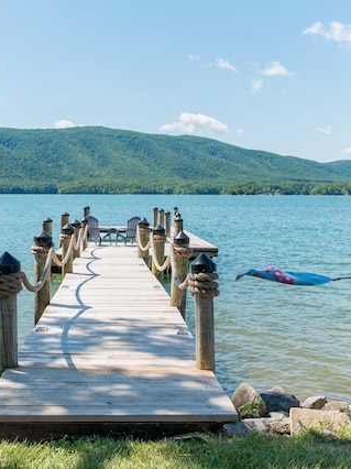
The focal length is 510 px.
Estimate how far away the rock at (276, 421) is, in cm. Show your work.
Opposite edges: (265, 422), (289, 422)
Physical size ≈ 25.4 cm
Apparent size = 289 - 265 = 24 px
Depth = focal length × physical size / apparent size = 510 × 25.4 / 24 = 539.8 cm
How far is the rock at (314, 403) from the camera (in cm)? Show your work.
Opposite edges: (302, 402), (326, 403)
Physical size ≈ 32.5 cm
Apparent size = √((326 - 302)² + (403 - 402)²) = 24 px
Depth = focal length × physical size / apparent size = 510 × 32.5 / 24 = 690.6 cm
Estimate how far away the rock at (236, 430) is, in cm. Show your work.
Opposite edges: (222, 432), (248, 427)
Physical size ≈ 22.9 cm
Apparent size = √((248 - 222)² + (432 - 427)²) = 26 px
Depth = focal length × physical size / apparent size = 510 × 22.9 / 26 = 449.2 cm
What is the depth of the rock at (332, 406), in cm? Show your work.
Opposite edges: (322, 405), (347, 407)
Physical size ≈ 33.1 cm
Apparent size = √((347 - 322)² + (407 - 405)²) = 25 px
Depth = focal length × physical size / apparent size = 510 × 33.1 / 25 = 675.2 cm
